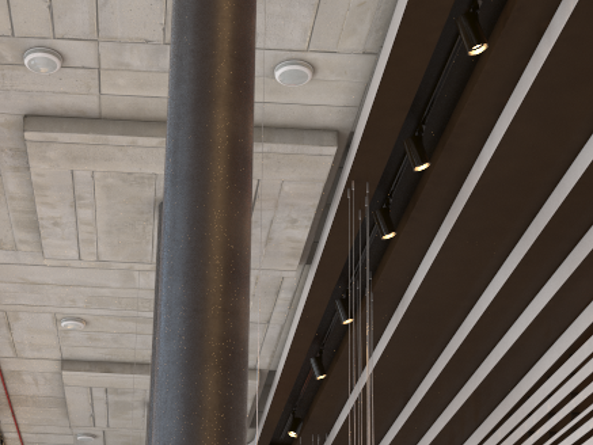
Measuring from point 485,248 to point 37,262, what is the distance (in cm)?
414

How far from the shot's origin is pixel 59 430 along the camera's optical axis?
16.3m

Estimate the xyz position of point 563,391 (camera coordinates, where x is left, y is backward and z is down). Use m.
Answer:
(-2.36, -10.86, 1.51)

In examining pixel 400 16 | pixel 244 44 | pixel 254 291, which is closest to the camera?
pixel 244 44

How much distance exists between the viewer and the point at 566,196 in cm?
902

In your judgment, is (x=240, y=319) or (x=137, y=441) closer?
(x=240, y=319)

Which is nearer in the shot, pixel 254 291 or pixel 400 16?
pixel 400 16

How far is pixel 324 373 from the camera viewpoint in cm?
1300

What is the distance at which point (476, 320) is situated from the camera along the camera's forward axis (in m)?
11.2

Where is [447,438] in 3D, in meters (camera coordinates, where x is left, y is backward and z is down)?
(-1.75, -13.94, 2.50)

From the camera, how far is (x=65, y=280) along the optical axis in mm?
11677

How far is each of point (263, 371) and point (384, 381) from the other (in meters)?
1.56

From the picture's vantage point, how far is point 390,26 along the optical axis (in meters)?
8.08

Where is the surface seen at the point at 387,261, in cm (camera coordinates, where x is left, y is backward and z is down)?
(-80, -1088, 35)

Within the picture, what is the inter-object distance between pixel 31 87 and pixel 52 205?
1.55m

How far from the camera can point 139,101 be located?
8.85 m

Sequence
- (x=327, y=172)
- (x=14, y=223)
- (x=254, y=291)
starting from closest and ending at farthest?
1. (x=327, y=172)
2. (x=14, y=223)
3. (x=254, y=291)

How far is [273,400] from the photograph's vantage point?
14.4 m

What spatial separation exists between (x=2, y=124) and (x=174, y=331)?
192 inches

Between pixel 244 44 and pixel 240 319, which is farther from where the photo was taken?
pixel 244 44

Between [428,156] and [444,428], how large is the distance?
497cm

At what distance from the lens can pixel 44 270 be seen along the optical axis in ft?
37.7

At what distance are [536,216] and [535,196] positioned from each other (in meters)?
0.29
